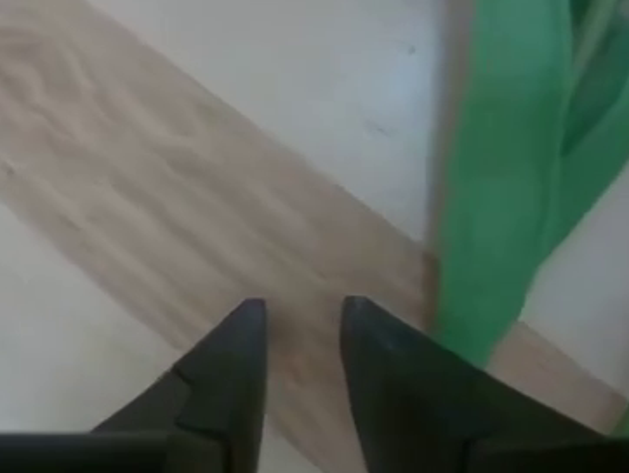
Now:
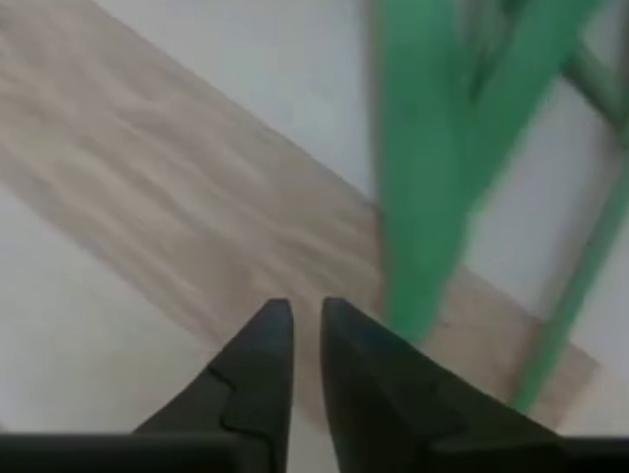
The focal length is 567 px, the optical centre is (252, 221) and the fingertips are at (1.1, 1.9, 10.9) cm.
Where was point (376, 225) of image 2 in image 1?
[428, 276]
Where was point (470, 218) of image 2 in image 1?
[540, 271]
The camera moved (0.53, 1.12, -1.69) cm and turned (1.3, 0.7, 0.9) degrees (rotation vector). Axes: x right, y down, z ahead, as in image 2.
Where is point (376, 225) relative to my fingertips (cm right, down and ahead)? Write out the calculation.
Match in image 1: (428, 276)
Lens distortion: small
Without the rotation = (428, 276) rotated by (-1.3, -0.7, -0.9) degrees = (422, 286)
Disparity in y = 286 - 225 = 61 px
Pixels from centre = 286 - 221 = 65 px
Depth = (focal length × move down - pixels from centre × move ahead) / disparity = (567 × 1.12 - 65 × (-1.69)) / 61 = (635.04 - (-109.85)) / 61 = 744.89 / 61 = 12.2 cm
Right of the camera = (x - centre x) × depth / focal length = (376 - 252) × 12.2 / 567 = 2.7 cm
Down from the camera = (y - centre y) × depth / focal length = (225 - 221) × 12.2 / 567 = 0.1 cm
From the fingertips = (right, down, depth) - fingertips = (2.7, 0.1, 12.2) - (1.1, 1.9, 10.9) = (1.6, -1.8, 1.3) cm
Between the fingers? no
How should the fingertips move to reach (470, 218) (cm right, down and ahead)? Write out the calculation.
Match in image 1: (540, 271)
Lens distortion: small
Without the rotation = (540, 271) rotated by (-1.3, -0.7, -0.9) degrees = (533, 279)
Disparity in x = 533 - 470 = 63 px
Pixels from centre = 533 - 252 = 281 px
Depth = (focal length × move right - pixels from centre × move ahead) / disparity = (567 × 0.53 - 281 × (-1.69)) / 63 = (300.51 - (-474.89)) / 63 = 775.4 / 63 = 12.3 cm
Right of the camera = (x - centre x) × depth / focal length = (470 - 252) × 12.3 / 567 = 4.7 cm
Down from the camera = (y - centre y) × depth / focal length = (218 - 221) × 12.3 / 567 = -0.1 cm
From the fingertips = (right, down, depth) - fingertips = (4.7, -0.1, 12.3) - (1.1, 1.9, 10.9) = (3.6, -2.0, 1.4) cm
Between the fingers? no
